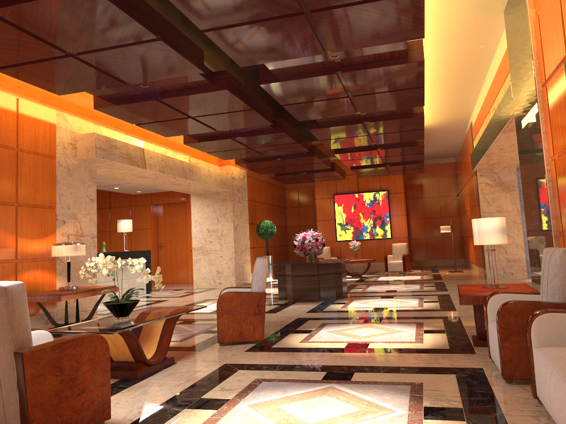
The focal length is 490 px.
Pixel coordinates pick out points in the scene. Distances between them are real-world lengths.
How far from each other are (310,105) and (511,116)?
2944 millimetres

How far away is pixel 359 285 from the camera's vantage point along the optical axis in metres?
12.4

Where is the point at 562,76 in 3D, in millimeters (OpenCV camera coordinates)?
(2630, -1091, 4600)

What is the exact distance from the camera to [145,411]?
339cm

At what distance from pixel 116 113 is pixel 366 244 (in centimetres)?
1181

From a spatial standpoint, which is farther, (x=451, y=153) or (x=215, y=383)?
(x=451, y=153)

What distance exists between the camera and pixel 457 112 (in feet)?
40.3

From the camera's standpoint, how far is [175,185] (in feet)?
40.7

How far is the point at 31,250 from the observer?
717 centimetres

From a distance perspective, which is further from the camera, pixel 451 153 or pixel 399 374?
pixel 451 153

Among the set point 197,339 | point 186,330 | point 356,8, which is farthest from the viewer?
point 186,330

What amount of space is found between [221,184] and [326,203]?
18.8 ft

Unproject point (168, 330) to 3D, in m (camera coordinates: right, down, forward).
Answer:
(-1.12, 1.36, 4.81)

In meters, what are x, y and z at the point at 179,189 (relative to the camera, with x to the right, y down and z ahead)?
(-2.77, -0.09, 13.10)

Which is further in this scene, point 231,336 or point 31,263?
point 31,263

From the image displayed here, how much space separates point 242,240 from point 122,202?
480cm

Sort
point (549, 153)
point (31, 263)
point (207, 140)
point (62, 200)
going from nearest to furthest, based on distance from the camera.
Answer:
point (549, 153)
point (31, 263)
point (62, 200)
point (207, 140)

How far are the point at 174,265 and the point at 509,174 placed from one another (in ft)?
34.5

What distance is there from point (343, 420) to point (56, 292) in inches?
204

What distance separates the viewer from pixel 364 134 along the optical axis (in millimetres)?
10136

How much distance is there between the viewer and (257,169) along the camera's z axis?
45.7 ft

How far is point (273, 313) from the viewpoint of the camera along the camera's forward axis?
799 cm

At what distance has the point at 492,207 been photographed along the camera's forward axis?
12.2m
